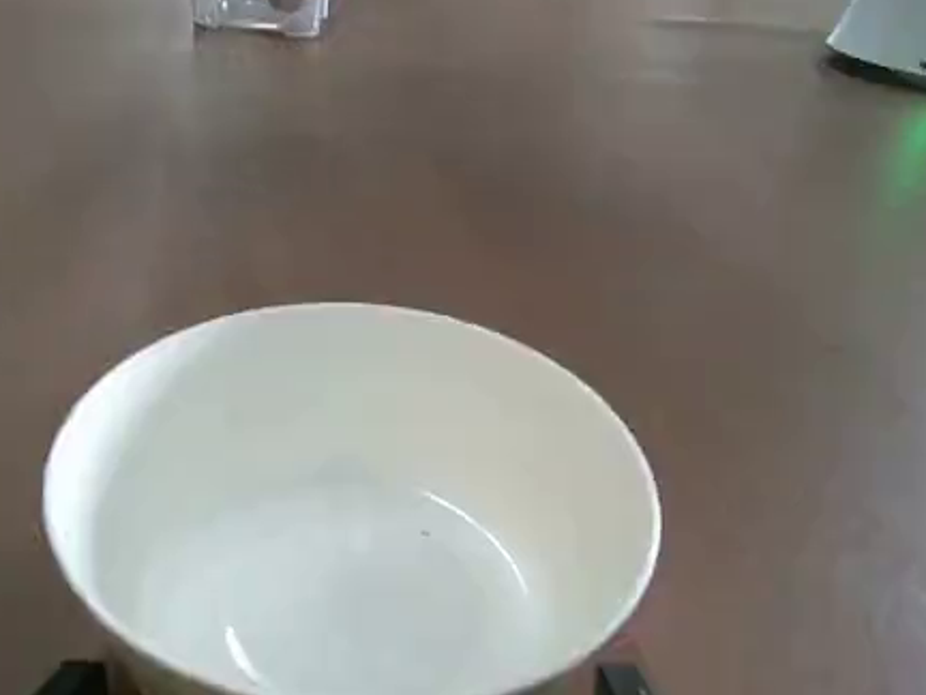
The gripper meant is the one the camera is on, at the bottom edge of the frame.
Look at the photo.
what is distance of the bowl located at (x=354, y=522) to the camera
Use inches. Answer in a sentence.
In this image, the depth of the bowl located at (x=354, y=522) is roughly 7.8 in.
In the camera on the hand, the bowl located at (x=354, y=522) is how much up or down from the gripper center line? Use inches. Answer in a sentence.
The vertical component of the bowl located at (x=354, y=522)'s offset from the gripper axis, in the wrist image, is 0.7 in up.
